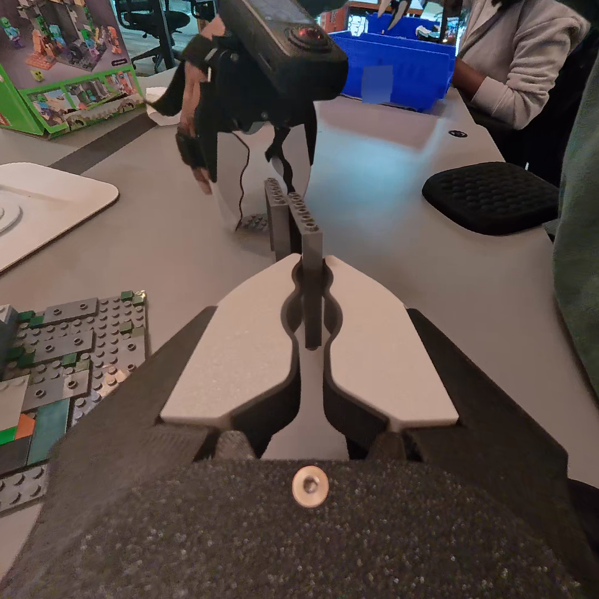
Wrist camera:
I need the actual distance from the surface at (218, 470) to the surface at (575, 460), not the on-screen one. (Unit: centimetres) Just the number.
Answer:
23.4
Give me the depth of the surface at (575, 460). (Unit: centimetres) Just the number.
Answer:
18.0
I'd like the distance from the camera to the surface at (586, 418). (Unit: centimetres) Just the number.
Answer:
19.7
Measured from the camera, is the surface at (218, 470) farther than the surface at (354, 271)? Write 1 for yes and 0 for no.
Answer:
0
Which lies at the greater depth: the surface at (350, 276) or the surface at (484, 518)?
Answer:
surface at (350, 276)
